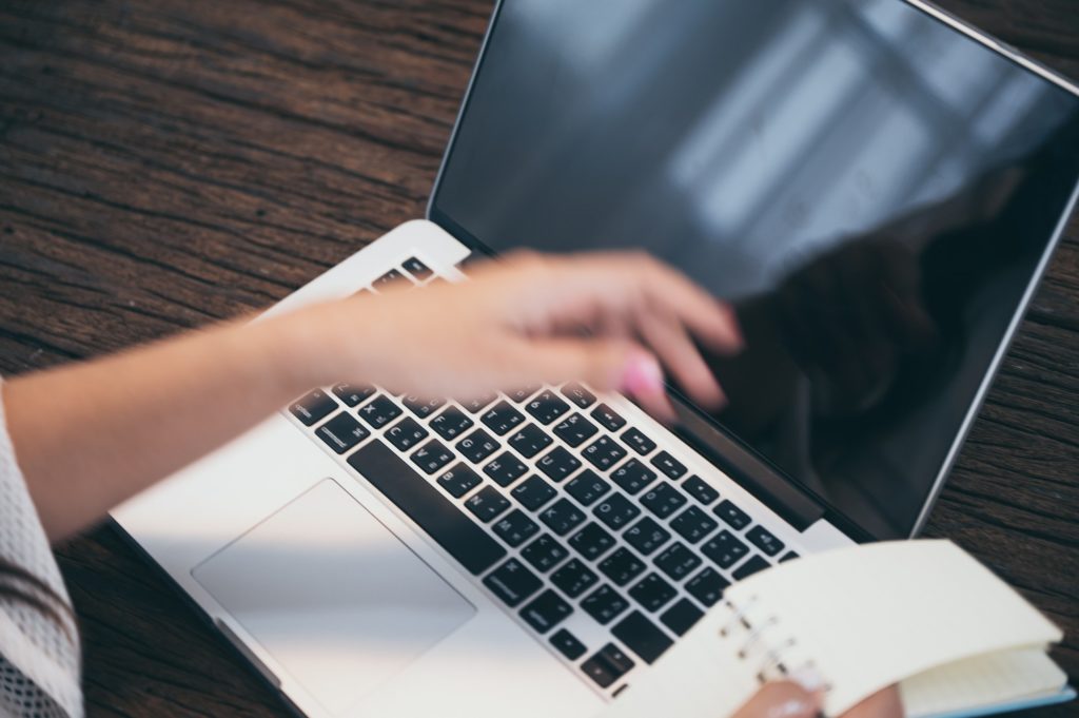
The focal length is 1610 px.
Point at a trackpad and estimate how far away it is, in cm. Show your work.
Pixel: (332, 595)
Endpoints: (224, 547), (438, 640)
Apparent span = √((438 − 224)² + (640 − 547)²) = 233 px
Real span ≈ 10.2 cm
Distance from the camera = focal length × real span / apparent span = 1610 × 10.2 / 233 = 70.5 cm
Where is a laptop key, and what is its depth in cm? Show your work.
Pixel: (426, 506)
Endpoints: (359, 448), (493, 564)
Apparent span = √((493 − 359)² + (564 − 448)²) = 177 px
Real span ≈ 8.1 cm
Distance from the camera = focal length × real span / apparent span = 1610 × 8.1 / 177 = 73.7 cm
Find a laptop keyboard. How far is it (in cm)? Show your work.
Pixel: (551, 507)
Endpoints: (314, 391), (715, 598)
Apparent span = √((715 − 314)² + (598 − 391)²) = 451 px
Real span ≈ 20.6 cm
Distance from the camera = focal length × real span / apparent span = 1610 × 20.6 / 451 = 73.5 cm
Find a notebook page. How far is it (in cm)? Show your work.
Pixel: (889, 613)
Endpoints: (724, 596), (1058, 628)
Apparent span = √((1058 − 724)² + (628 − 596)²) = 336 px
Real span ≈ 13.4 cm
Distance from the camera = focal length × real span / apparent span = 1610 × 13.4 / 336 = 64.2 cm
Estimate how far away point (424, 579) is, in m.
0.715
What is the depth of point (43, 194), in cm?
87.7
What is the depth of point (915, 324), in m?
0.689
